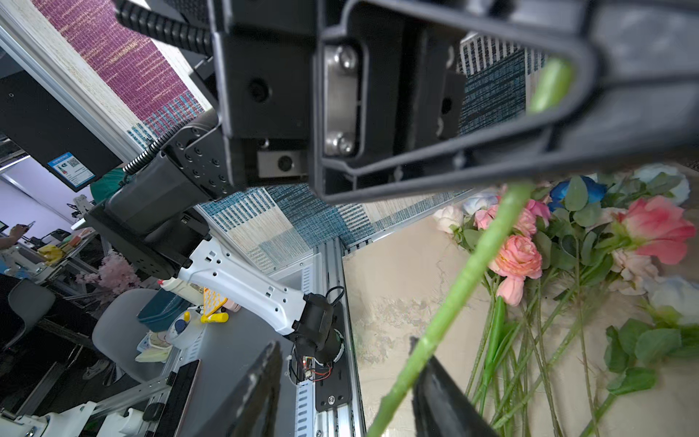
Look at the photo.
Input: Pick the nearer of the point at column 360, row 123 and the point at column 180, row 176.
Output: point at column 360, row 123
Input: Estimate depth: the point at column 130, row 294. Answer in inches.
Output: 36.6
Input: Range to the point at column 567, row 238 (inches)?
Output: 15.8
